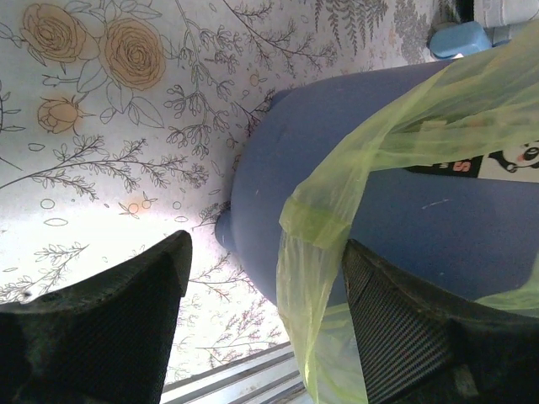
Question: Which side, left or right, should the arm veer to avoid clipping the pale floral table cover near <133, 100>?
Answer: Right.

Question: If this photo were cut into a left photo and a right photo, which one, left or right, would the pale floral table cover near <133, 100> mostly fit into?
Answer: Left.

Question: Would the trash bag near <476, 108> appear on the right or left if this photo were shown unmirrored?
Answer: Right.

